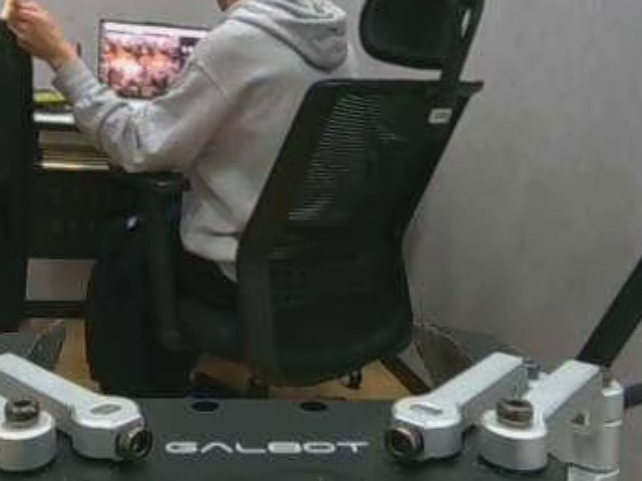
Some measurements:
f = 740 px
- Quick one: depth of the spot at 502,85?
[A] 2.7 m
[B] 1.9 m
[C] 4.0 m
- B
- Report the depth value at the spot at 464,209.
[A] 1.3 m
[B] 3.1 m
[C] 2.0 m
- C
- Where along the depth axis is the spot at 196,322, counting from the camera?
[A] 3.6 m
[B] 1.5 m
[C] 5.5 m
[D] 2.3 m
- B
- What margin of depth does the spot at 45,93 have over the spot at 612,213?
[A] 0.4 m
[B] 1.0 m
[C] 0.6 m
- A
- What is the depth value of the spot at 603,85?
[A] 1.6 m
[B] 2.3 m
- A
